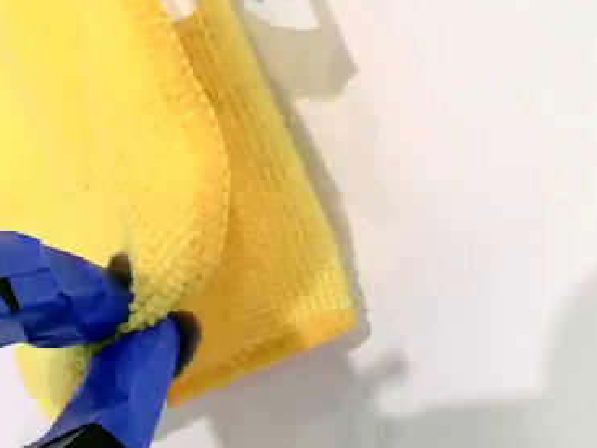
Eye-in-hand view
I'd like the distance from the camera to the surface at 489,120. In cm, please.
16.2 cm.
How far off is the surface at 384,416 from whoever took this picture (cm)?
18.9 cm.
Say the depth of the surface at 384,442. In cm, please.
19.1 cm.
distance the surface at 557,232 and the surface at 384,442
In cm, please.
7.0 cm.
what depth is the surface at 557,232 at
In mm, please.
161 mm.
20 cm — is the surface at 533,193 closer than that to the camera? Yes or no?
Yes.
